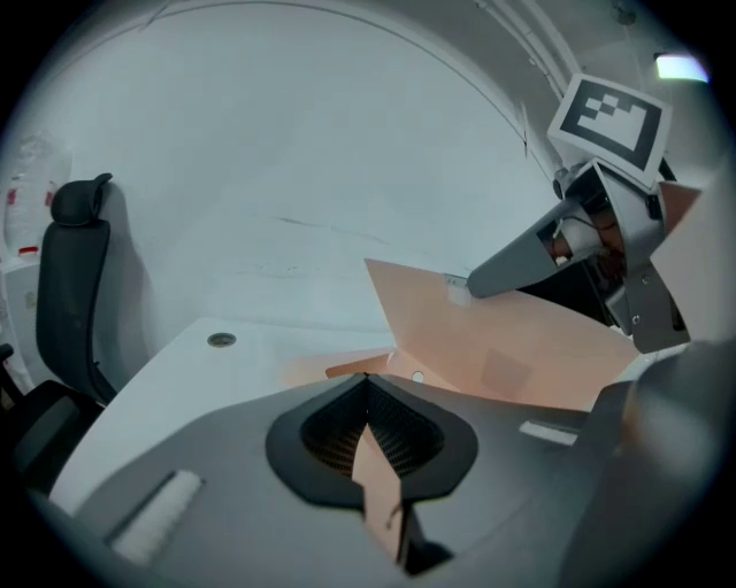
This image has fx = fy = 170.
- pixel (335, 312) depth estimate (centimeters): 54.2
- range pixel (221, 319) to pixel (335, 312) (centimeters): 34.2
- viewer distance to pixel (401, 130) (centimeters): 48.2
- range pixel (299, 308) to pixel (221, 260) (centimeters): 26.4
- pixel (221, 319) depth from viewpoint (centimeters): 40.5
